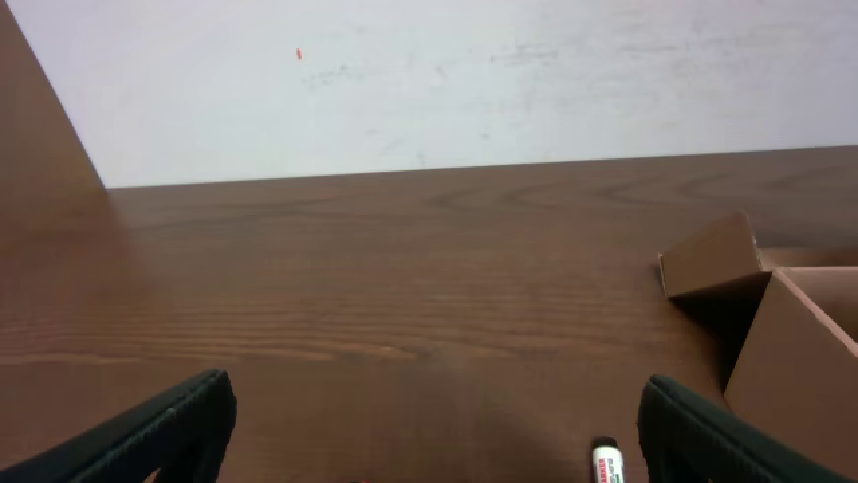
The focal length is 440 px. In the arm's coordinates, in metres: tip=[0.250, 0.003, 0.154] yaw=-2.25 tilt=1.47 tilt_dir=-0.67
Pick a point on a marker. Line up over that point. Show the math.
Marker: at (606, 451)
Spot straight below the gripper: below the image
Offset right in the image ≈ 0.085 m
Offset up in the image ≈ 0.080 m
Image right, in the arm's axes = (cos(yaw), sin(yaw)) = (cos(-2.25), sin(-2.25)) = (-0.628, -0.778)
Image up, in the arm's axes = (-sin(yaw), cos(yaw)) = (0.778, -0.628)
Move = offset right · image right + offset up · image up = 0.085 · (-0.628, -0.778) + 0.080 · (0.778, -0.628) = (0.009, -0.116) m
Goal = tip + move = (0.250, 0.003) + (0.009, -0.116) = (0.259, -0.113) m
Distance to move = √(0.009² + (-0.116)²) = 0.116 m
Lined up already (within 0.02 m)? 0.116 ≥ 0.02, so no
